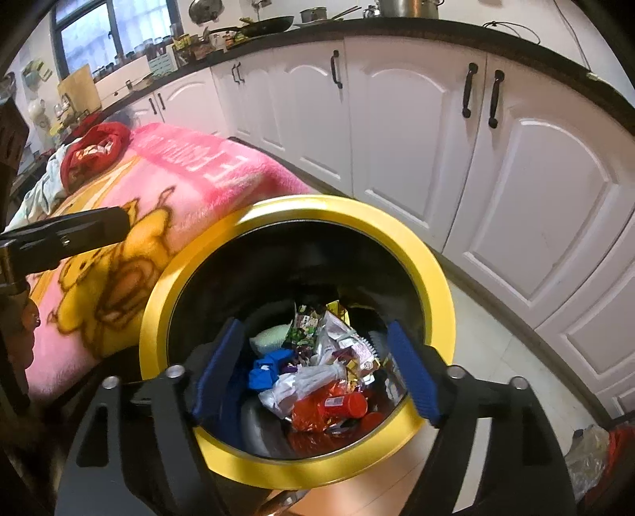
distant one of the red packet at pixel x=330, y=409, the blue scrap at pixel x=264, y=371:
the blue scrap
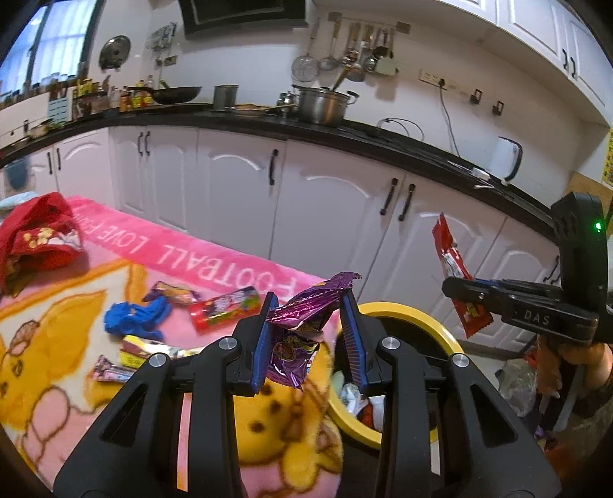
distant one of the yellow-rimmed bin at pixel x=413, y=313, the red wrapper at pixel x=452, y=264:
the yellow-rimmed bin
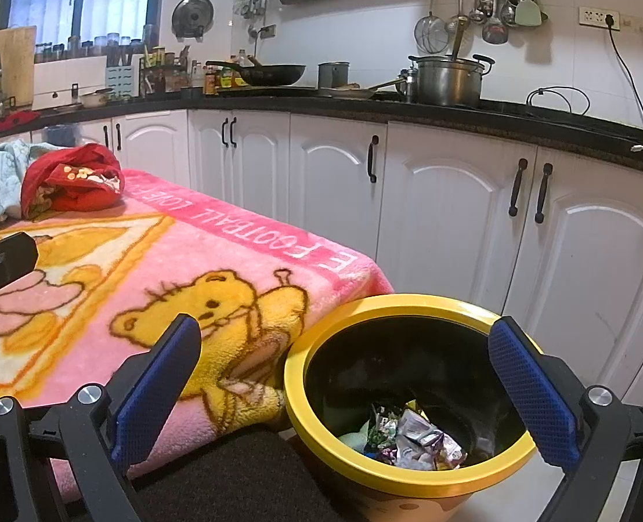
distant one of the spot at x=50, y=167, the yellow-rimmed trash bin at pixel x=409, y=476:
the spot at x=50, y=167
